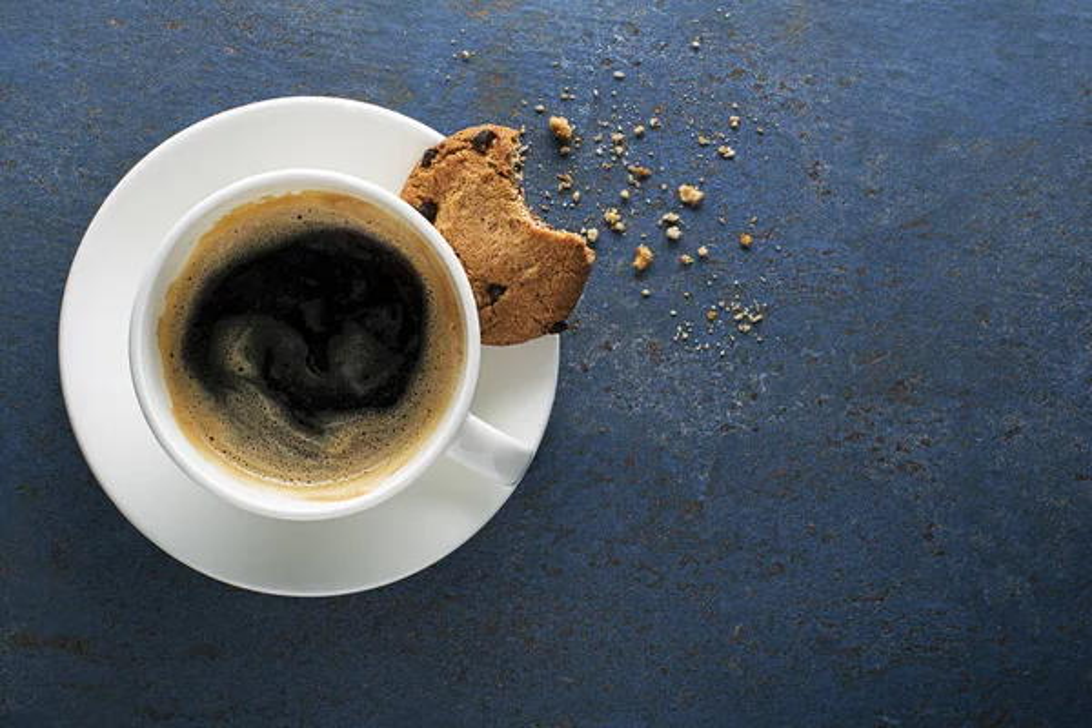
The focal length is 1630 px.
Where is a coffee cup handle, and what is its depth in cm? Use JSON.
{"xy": [490, 452], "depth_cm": 45.9}
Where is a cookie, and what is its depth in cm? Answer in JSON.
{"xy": [499, 235], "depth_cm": 48.3}
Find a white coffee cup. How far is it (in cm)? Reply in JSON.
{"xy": [228, 479], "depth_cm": 46.2}
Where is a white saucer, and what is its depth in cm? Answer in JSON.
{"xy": [133, 441], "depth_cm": 49.0}
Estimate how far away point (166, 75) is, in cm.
55.5
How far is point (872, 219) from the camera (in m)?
0.573
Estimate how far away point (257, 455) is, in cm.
48.0
